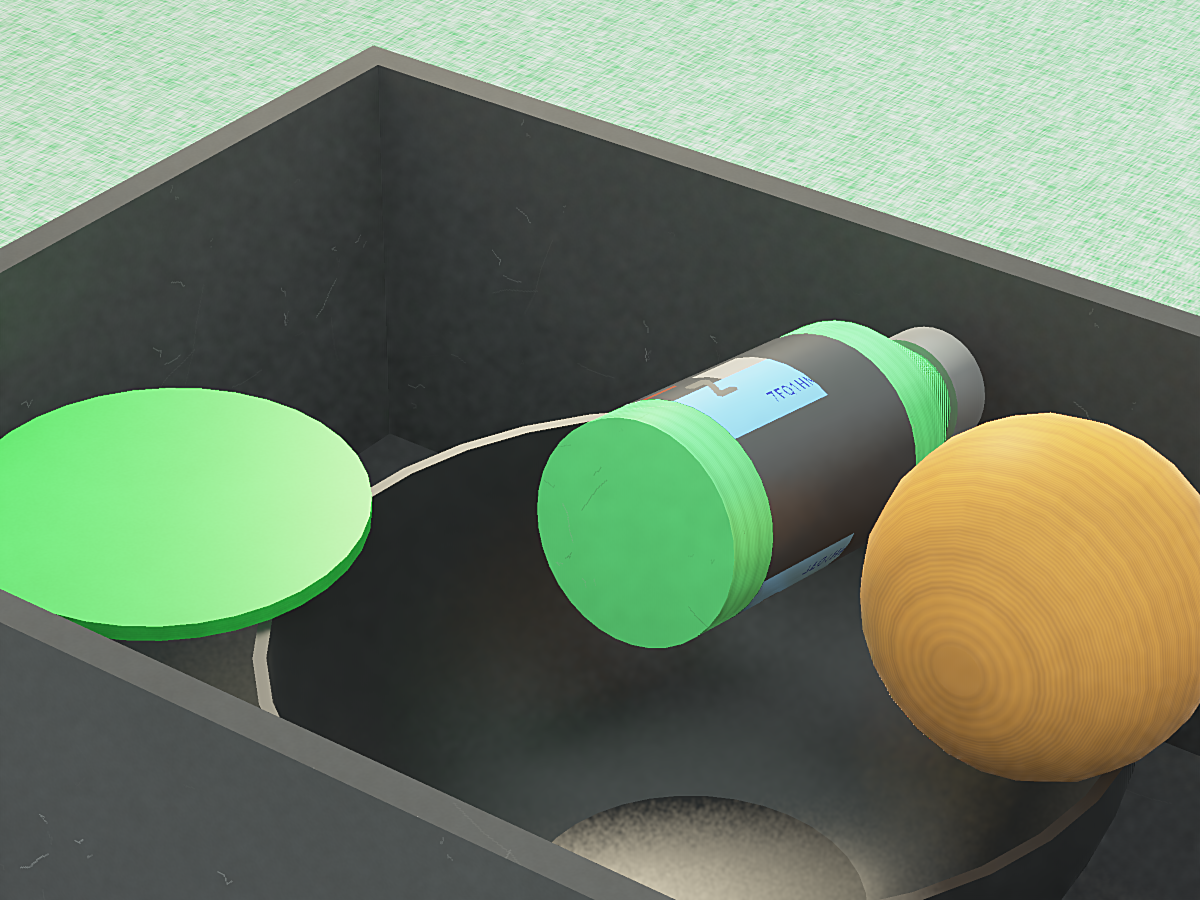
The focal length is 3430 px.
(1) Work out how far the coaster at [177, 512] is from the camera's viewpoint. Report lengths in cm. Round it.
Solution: ~80 cm
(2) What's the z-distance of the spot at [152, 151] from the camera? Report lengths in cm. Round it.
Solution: ~282 cm
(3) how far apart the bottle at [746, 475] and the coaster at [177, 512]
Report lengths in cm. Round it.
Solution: ~15 cm
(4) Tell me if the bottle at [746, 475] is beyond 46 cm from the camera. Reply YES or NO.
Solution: YES
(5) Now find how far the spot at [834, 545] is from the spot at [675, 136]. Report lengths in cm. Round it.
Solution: ~211 cm
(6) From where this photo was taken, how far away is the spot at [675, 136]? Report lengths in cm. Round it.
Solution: ~285 cm
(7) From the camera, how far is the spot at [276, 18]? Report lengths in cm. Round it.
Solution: ~304 cm
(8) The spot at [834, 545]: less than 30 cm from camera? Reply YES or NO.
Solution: NO
